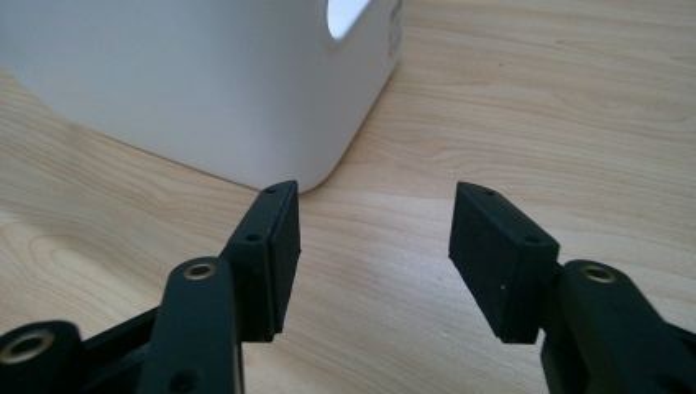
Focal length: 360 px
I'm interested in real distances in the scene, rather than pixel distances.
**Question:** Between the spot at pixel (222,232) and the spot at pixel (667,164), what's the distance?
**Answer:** Best guess: 26.7 cm.

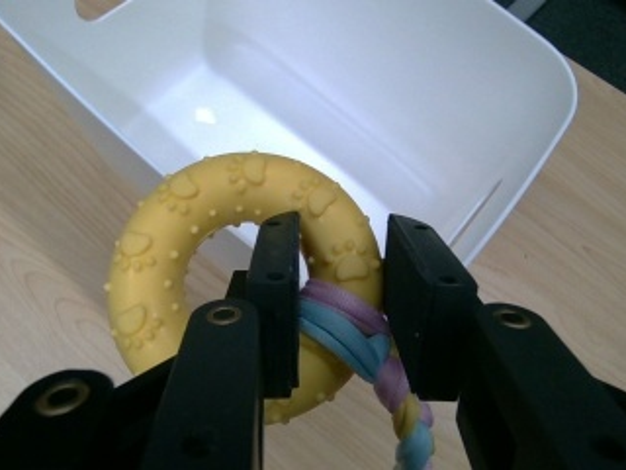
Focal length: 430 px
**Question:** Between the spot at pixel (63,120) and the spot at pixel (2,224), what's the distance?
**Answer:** Best guess: 9.2 cm.

